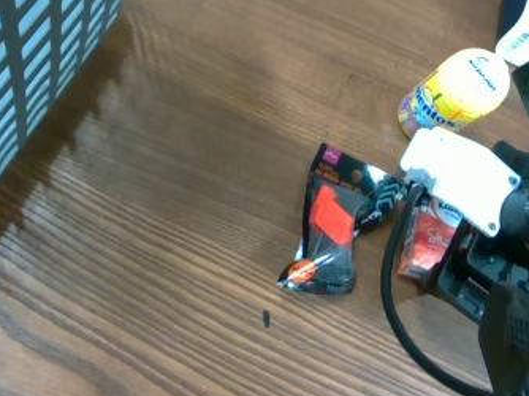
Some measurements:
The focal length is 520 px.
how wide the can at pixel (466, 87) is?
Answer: 5.2 centimeters
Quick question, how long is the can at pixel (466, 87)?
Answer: 10.6 centimeters
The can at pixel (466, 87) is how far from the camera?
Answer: 42.9 centimeters
